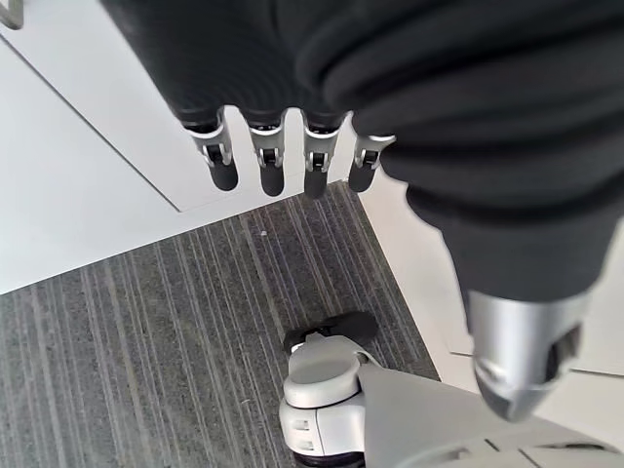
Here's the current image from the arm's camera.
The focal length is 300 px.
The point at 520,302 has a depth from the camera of 7 cm.
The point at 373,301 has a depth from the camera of 66 cm.
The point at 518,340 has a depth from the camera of 8 cm.
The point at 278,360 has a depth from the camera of 60 cm.
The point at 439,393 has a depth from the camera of 21 cm.
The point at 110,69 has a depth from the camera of 28 cm.
